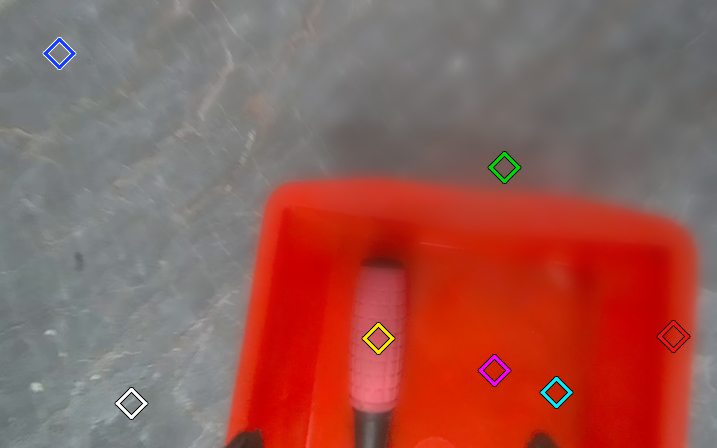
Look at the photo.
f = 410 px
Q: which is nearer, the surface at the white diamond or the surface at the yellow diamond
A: the surface at the yellow diamond
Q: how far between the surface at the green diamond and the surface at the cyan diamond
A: roughly 9.2 centimeters
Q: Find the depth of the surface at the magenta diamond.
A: roughly 16.7 centimeters
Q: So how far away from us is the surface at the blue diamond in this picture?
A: roughly 26.3 centimeters
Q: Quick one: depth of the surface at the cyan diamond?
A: roughly 15.9 centimeters
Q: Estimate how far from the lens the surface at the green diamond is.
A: roughly 18.1 centimeters
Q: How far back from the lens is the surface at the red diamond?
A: roughly 10.4 centimeters
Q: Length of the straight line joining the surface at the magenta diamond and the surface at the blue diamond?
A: roughly 29.7 centimeters
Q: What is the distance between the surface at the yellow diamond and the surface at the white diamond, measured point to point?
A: roughly 13.6 centimeters
